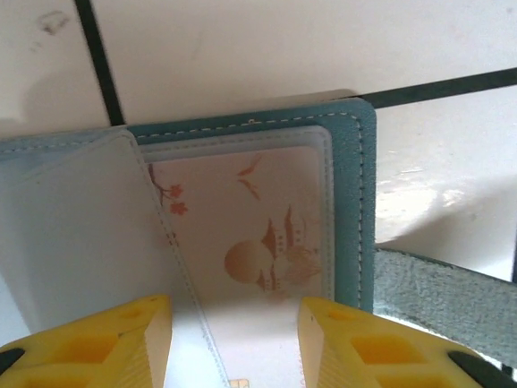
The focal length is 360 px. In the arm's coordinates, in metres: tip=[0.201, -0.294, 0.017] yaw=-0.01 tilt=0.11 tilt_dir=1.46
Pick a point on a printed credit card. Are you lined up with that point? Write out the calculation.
Printed credit card: at (258, 237)
Where the gripper would land: (234, 303)
Error right in the picture ≈ 0.006 m
Error up in the picture ≈ 0.020 m
Picture right, in the arm's axes = (cos(yaw), sin(yaw)) = (cos(-0.01), sin(-0.01)) = (1.000, -0.010)
Picture up, in the arm's axes = (-sin(yaw), cos(yaw)) = (0.010, 1.000)
Move = error right × picture right + error up × picture up = 0.006 × (1.000, -0.010) + 0.020 × (0.010, 1.000) = (0.006, 0.020) m
Goal = tip + move = (0.201, -0.294) + (0.006, 0.020) = (0.207, -0.274) m
Length of the move = √(0.006² + 0.020²) = 0.021 m
Lined up (within 0.02 m)? 0.021 ≥ 0.02, so no
